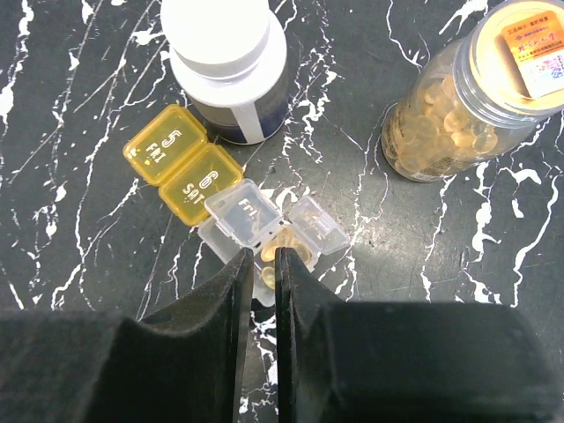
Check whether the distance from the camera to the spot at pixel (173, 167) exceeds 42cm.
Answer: Nope
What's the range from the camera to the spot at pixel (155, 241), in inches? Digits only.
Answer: 8.0
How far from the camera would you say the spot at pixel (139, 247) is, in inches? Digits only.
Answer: 8.0
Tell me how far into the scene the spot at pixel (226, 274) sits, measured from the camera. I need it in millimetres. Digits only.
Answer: 107
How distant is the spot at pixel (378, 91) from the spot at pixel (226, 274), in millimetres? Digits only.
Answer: 155
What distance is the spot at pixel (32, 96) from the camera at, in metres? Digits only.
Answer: 0.213
